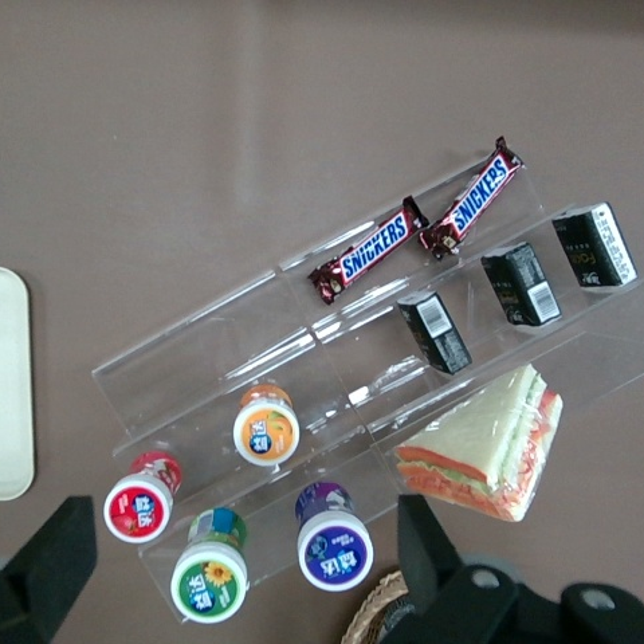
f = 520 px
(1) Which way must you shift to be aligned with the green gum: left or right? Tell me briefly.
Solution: Left, as far as I can tell.
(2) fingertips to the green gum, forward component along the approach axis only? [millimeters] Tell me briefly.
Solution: About 201 mm along the axis.
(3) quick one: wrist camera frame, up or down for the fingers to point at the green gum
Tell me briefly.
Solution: Direction: down.
